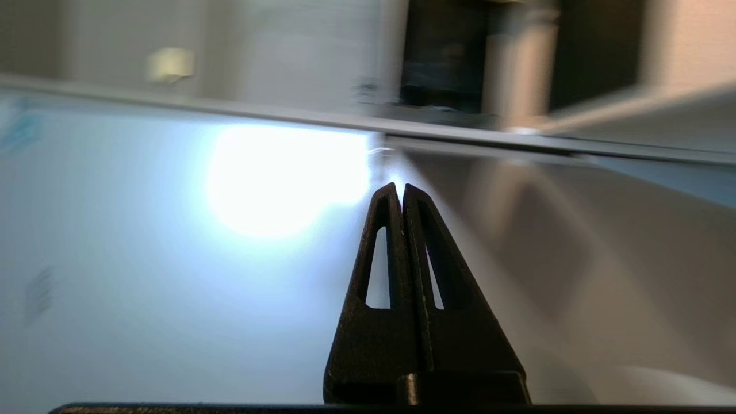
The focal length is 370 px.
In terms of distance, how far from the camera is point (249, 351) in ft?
2.059

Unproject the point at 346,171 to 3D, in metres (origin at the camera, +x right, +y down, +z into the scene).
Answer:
(-0.037, -0.061, 0.658)

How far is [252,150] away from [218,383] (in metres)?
0.397

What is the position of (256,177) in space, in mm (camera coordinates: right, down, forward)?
(-191, -48, 645)

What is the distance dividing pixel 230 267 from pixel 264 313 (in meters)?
0.098

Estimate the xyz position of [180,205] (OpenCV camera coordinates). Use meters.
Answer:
(-0.320, -0.001, 0.639)

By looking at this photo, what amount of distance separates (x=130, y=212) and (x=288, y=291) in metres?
0.302

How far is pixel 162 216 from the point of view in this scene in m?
0.637

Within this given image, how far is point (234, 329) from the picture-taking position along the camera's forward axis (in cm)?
62.9

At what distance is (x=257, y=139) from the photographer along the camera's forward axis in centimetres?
65.2

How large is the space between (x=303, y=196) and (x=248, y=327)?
241mm

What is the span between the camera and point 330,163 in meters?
0.655

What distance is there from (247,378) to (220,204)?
297 mm

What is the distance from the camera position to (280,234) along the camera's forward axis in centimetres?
64.4

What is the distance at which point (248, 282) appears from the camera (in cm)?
63.7

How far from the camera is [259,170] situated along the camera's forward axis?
0.646 m

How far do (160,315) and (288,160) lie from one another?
0.338 m

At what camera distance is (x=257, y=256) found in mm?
640
